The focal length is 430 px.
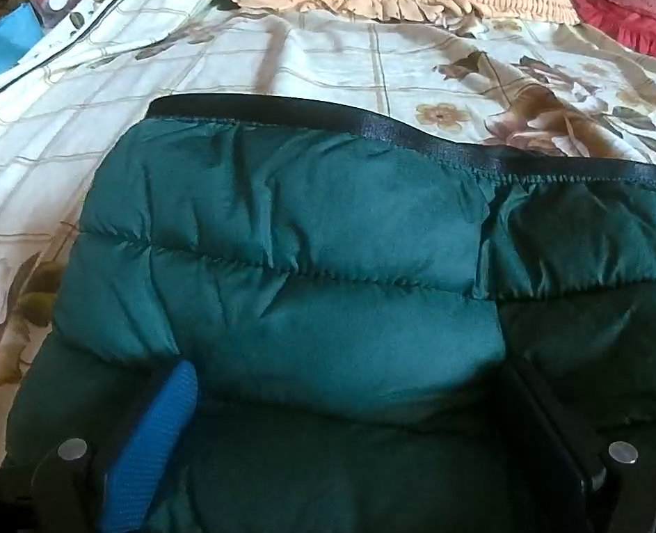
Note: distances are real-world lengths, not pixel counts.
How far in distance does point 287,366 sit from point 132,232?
0.057 meters

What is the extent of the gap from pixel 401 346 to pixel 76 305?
9.0cm

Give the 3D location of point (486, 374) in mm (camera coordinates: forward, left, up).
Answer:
(100, -40, -27)

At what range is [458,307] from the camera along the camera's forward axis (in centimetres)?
10.5

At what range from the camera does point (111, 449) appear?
69 mm

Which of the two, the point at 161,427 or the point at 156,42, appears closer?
the point at 161,427

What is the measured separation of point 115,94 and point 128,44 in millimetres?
222

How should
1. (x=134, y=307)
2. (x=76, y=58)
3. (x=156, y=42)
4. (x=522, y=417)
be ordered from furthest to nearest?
(x=156, y=42), (x=76, y=58), (x=134, y=307), (x=522, y=417)

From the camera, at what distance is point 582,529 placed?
0.184 ft

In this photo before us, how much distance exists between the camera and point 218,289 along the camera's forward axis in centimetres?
10.4

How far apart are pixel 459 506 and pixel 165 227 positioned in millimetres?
100

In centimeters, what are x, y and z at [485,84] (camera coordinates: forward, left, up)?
(34.2, -14.0, 16.3)

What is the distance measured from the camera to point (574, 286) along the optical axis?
0.337ft

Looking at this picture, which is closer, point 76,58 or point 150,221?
point 150,221

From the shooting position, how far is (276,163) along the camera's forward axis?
10.7 centimetres

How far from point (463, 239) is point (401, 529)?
73mm

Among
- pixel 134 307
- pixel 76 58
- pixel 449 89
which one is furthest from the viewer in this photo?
pixel 76 58

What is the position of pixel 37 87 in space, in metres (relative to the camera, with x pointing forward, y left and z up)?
(0.427, 0.380, 0.228)

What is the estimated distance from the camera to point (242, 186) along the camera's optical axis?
10.7cm

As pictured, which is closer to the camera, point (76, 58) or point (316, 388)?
point (316, 388)

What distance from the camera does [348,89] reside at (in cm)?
34.7

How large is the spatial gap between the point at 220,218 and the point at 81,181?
0.824ft

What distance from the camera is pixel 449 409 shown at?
0.098m
